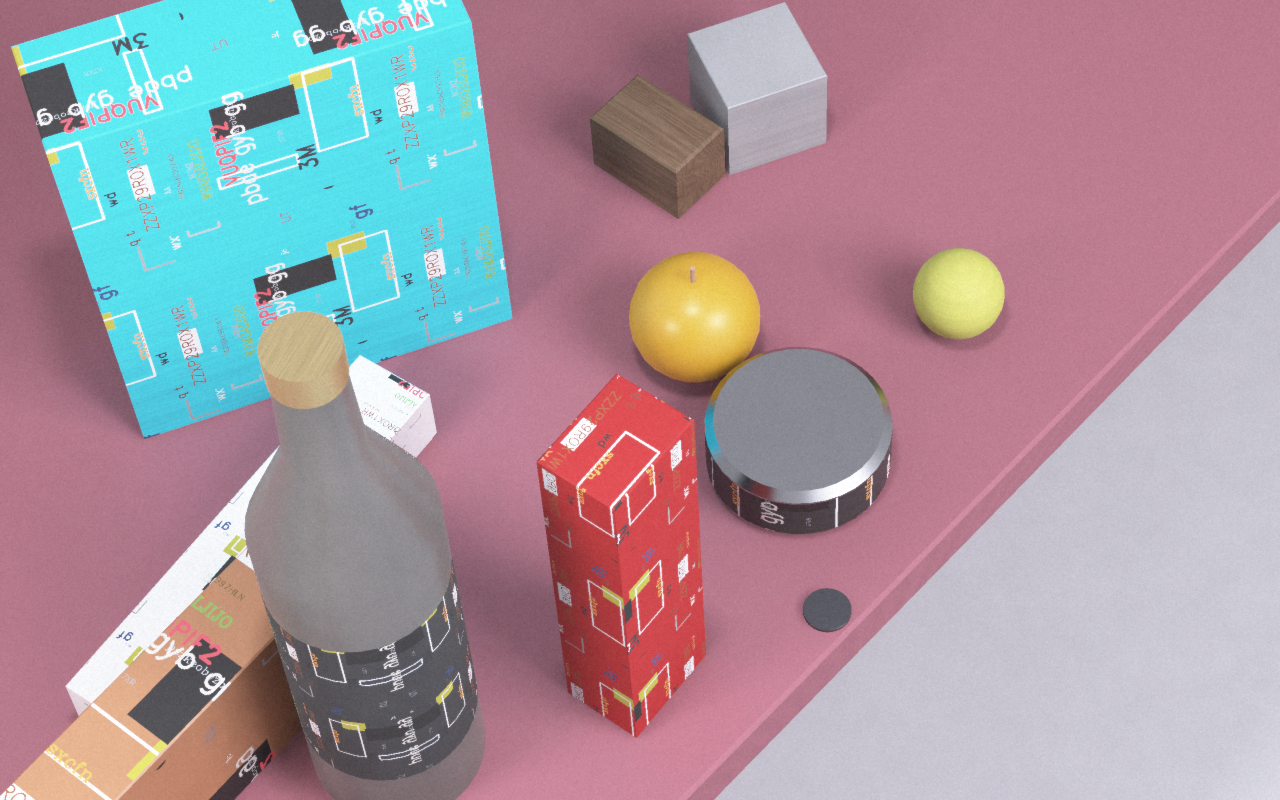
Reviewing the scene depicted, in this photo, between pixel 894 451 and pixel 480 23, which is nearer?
pixel 894 451

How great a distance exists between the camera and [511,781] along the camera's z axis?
122.5 centimetres

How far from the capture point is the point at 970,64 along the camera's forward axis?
4.719ft

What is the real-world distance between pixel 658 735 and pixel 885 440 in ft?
0.553

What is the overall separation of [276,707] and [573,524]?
183 millimetres

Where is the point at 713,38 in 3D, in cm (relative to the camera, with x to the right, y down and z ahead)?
(3.6, -17.7, 138.7)

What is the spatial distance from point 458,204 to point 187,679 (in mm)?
254

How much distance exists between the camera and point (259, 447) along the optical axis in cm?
132.7

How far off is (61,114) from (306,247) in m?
0.141

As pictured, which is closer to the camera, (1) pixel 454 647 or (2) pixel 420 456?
(1) pixel 454 647

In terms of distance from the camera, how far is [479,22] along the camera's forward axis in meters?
1.469

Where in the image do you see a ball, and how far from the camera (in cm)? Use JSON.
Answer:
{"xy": [958, 293], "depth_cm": 131.1}

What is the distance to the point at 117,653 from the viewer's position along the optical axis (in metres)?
1.230

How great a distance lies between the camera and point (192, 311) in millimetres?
1270

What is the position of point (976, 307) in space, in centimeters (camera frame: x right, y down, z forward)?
(15.6, -4.3, 131.3)

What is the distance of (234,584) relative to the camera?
119.1 cm

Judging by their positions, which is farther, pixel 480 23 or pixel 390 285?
pixel 480 23

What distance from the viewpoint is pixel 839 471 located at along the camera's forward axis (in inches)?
49.77
